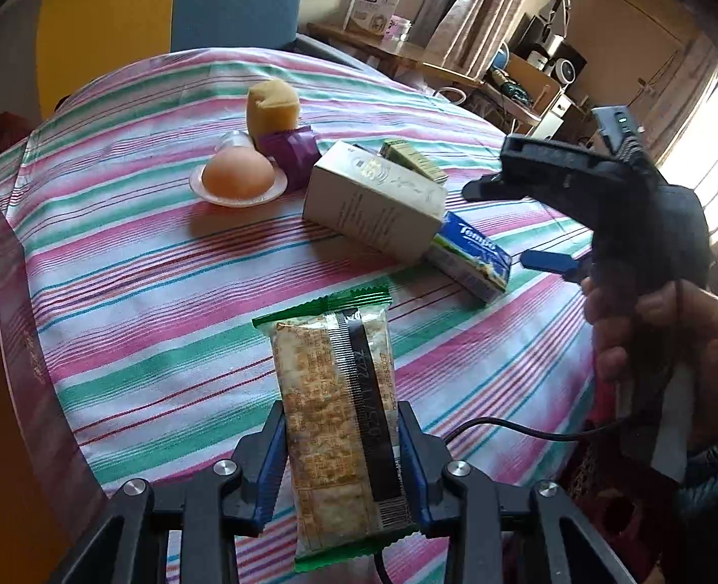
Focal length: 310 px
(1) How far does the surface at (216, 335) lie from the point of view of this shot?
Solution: 160 mm
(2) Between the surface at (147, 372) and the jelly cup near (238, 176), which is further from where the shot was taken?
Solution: The jelly cup near (238, 176)
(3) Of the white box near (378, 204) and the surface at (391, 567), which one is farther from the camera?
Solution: The white box near (378, 204)
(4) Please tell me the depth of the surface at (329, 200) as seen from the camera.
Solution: 216 mm
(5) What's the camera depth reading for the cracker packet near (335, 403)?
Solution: 103 mm
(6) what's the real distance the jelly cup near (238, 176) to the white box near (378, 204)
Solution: 101 mm
